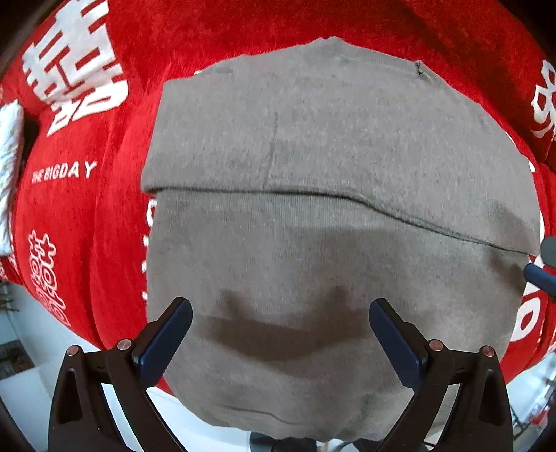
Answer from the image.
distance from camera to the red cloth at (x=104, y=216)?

19.7 centimetres

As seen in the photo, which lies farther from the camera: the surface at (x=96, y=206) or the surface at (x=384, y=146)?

the surface at (x=96, y=206)

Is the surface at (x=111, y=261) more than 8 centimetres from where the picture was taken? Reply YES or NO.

YES

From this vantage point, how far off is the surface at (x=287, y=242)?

15.2 centimetres

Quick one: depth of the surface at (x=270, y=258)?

15.1 centimetres

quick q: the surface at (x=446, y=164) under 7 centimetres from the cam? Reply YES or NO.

NO

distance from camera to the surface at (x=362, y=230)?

14.9 centimetres

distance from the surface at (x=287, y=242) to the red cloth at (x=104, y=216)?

22.4 centimetres

